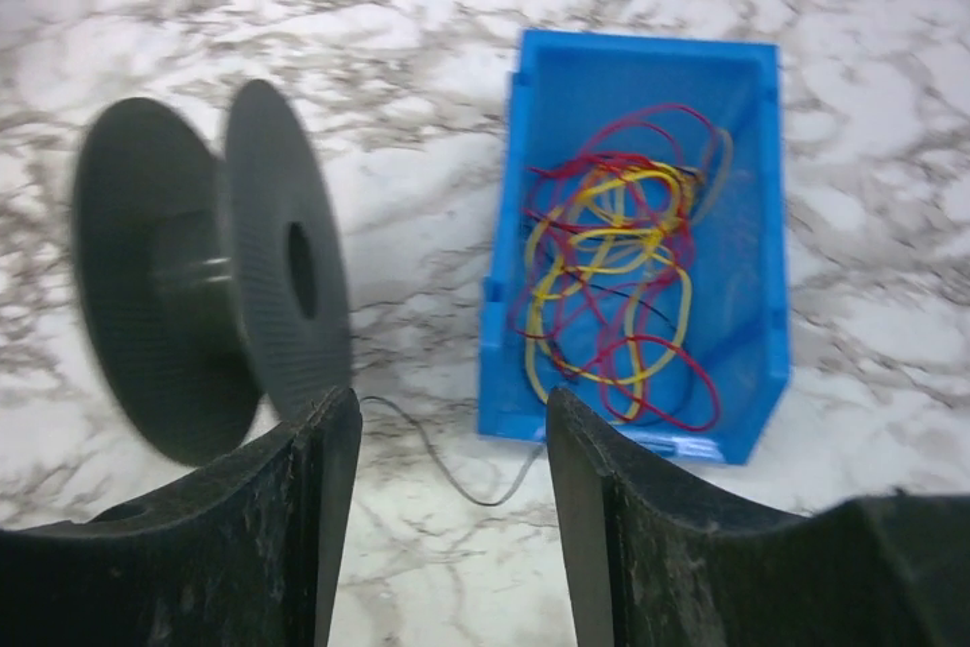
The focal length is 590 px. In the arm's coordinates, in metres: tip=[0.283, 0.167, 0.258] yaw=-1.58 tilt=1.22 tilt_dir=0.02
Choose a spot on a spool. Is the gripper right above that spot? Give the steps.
Spool: pixel (208, 259)
Spot straight below the gripper: (491, 486)
Offset right in the image: about -0.135 m
Offset up in the image: about 0.099 m
Image right, in the arm's axes = (cos(yaw), sin(yaw)) = (cos(-1.58), sin(-1.58)) = (-0.009, -1.000)
Image up, in the arm's axes = (-sin(yaw), cos(yaw)) = (1.000, -0.009)
Move = offset right * image right + offset up * image up = -0.135 * (-0.009, -1.000) + 0.099 * (1.000, -0.009) = (0.100, 0.134) m
New position = tip + move = (0.283, 0.167) + (0.100, 0.134) = (0.383, 0.301) m
Length of the move = sqrt(0.100^2 + 0.134^2) = 0.167 m
Lined up (within 0.02 m)? 0.167 >= 0.02, so no
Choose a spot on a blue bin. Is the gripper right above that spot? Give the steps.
Blue bin: pixel (592, 77)
Spot straight below the gripper: (491, 486)
Offset right in the image: about 0.071 m
Offset up in the image: about 0.239 m
Image right, in the arm's axes = (cos(yaw), sin(yaw)) = (cos(-1.58), sin(-1.58)) = (-0.009, -1.000)
Image up, in the arm's axes = (-sin(yaw), cos(yaw)) = (1.000, -0.009)
Move = offset right * image right + offset up * image up = 0.071 * (-0.009, -1.000) + 0.239 * (1.000, -0.009) = (0.238, -0.073) m
New position = tip + move = (0.283, 0.167) + (0.238, -0.073) = (0.521, 0.094) m
Length of the move = sqrt(0.238^2 + (-0.073)^2) = 0.249 m
Lined up (within 0.02 m)? 0.249 >= 0.02, so no
